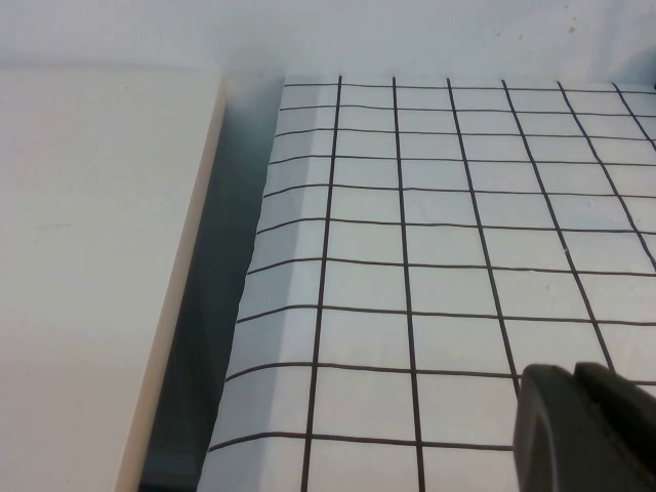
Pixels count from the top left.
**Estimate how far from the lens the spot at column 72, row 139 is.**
19.6 in

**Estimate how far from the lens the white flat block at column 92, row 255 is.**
15.5 in

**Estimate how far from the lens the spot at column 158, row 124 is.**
20.6 in

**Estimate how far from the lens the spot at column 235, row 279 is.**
29.9 in

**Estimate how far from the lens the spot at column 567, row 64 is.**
23.9 in

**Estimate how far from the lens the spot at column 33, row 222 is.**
16.4 in

